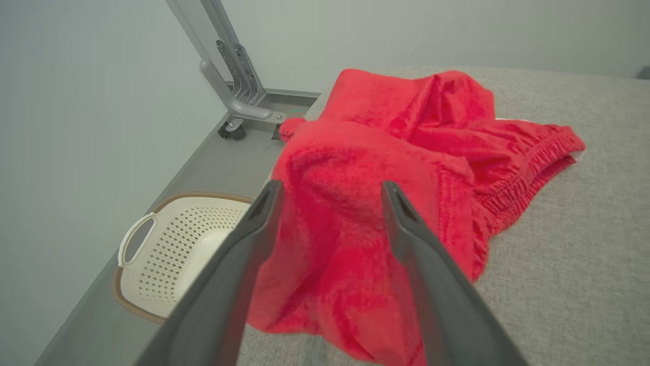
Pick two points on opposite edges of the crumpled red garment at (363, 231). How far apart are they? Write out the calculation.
Actual size ≈ 24.1 cm
Opposite edges: (289, 332), (474, 80)
Size in pixels = sqrt((474 - 289)^2 + (332 - 80)^2) = 313 px
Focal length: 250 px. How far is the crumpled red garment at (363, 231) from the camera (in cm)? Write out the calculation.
Depth = focal length * actual size / size in pixels = 250 * 24.1 / 313 = 19.2 cm
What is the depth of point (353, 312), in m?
0.13
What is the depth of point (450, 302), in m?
0.07
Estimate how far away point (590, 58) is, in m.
0.43
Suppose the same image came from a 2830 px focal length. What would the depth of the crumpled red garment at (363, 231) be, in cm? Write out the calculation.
Depth = focal length * actual size / size in pixels = 2830 * 24.1 / 313 = 217.9 cm
